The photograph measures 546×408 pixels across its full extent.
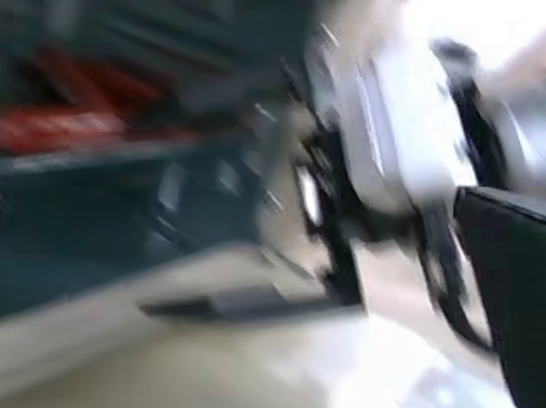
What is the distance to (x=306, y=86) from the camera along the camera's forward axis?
1.022ft

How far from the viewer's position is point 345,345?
14.89 inches

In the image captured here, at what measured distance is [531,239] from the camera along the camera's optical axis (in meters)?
0.088

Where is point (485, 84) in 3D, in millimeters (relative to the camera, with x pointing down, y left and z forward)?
(-45, -79, 265)

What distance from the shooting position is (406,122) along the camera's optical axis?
9.10 inches

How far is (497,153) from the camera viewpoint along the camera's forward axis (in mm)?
255

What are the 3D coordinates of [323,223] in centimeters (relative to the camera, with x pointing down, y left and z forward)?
(0.8, -2.0, 29.2)

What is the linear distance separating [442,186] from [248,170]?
191 mm

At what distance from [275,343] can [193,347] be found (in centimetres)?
4.8

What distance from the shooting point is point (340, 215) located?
274mm

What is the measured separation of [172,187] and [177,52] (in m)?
0.085

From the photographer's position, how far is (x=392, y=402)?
34.8 cm

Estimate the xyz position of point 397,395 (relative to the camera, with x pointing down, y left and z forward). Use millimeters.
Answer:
(95, -60, 354)

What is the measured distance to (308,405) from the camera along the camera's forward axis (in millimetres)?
324

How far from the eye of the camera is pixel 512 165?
250 millimetres
